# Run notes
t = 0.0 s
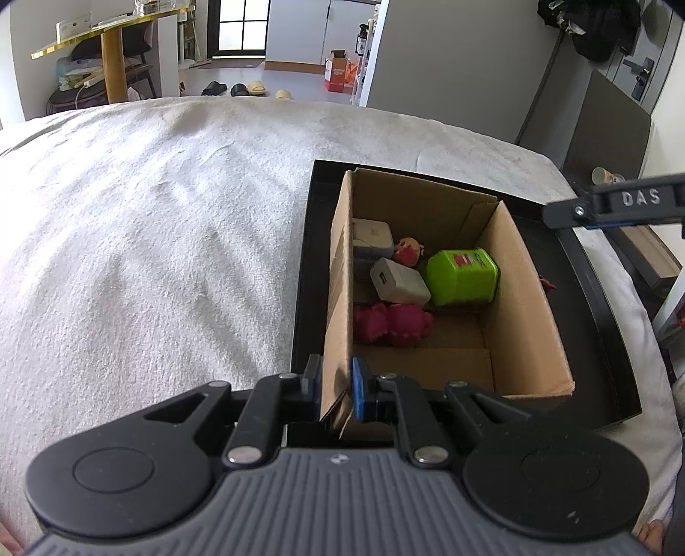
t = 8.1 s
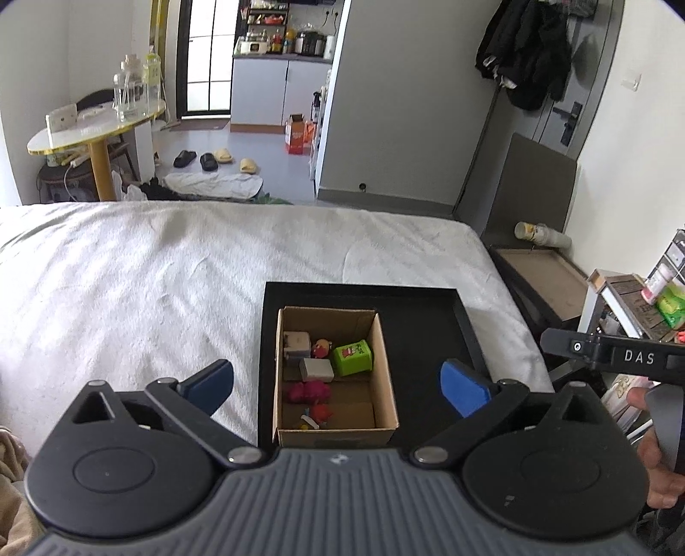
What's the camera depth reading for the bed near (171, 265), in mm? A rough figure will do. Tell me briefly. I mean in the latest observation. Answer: About 661 millimetres.
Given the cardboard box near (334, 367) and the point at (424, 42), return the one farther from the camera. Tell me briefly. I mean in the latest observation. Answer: That would be the point at (424, 42).
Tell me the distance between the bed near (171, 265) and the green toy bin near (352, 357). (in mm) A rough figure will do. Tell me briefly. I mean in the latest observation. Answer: Looks like 472 millimetres.
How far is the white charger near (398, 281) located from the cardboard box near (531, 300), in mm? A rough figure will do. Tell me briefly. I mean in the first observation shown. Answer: I get 111 millimetres.
